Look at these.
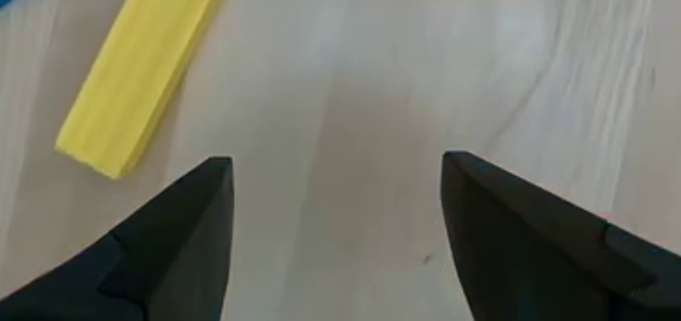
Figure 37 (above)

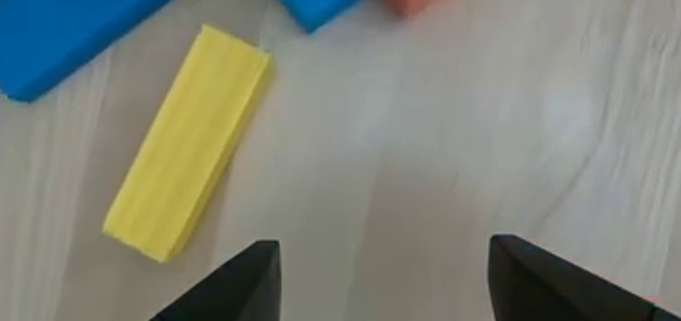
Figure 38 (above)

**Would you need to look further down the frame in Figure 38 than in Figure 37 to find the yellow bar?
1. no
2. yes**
2

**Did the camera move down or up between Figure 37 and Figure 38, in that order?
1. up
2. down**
1

